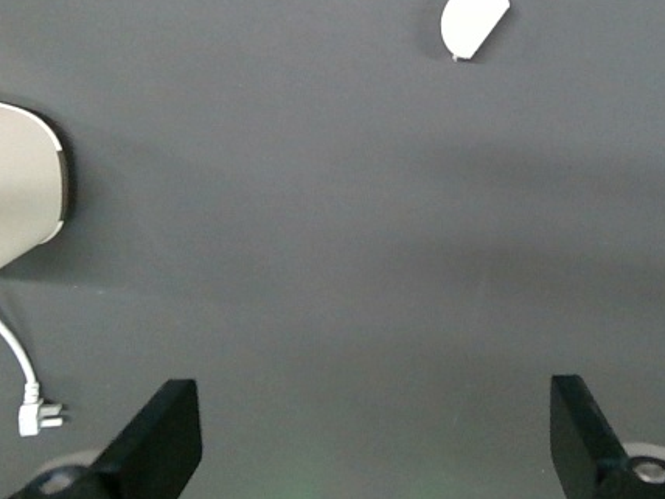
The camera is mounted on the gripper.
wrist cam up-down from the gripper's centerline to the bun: Up 0.171 metres
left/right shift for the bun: Right 0.057 metres
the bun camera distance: 0.493 metres
